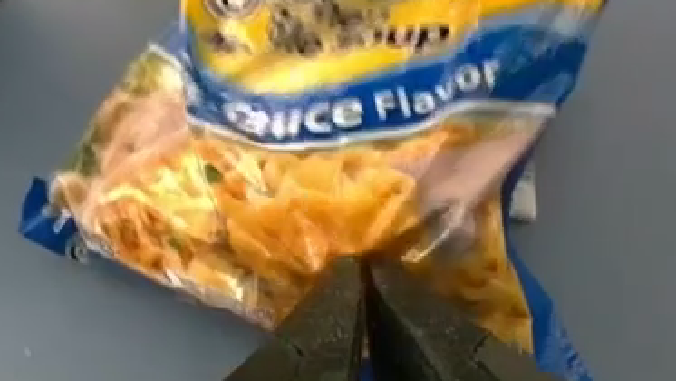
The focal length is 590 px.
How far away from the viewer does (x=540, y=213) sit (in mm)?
135

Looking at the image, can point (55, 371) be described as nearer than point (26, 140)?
Yes

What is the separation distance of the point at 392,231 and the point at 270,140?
31mm

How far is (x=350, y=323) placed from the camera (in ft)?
0.257

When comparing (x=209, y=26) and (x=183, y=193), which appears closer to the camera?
(x=183, y=193)

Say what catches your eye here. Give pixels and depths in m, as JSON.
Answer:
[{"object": "blue-and-yellow noodle packet", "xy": [341, 138], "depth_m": 0.109}]

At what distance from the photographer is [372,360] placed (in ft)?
0.312

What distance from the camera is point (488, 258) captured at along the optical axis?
4.12 inches

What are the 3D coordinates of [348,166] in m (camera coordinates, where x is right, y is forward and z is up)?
(0.002, 0.105, 0.004)

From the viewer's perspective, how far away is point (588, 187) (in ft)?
0.447

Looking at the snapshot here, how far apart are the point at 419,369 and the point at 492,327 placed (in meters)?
0.039

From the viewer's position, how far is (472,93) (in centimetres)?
10.5

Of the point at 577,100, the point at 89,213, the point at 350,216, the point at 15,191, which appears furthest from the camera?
the point at 15,191

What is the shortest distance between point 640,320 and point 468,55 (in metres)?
0.062

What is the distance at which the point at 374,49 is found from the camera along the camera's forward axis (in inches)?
4.62

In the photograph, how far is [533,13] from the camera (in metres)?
0.107

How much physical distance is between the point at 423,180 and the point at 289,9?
55 millimetres

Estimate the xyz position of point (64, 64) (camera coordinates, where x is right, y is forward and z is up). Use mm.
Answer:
(-97, 202, 45)
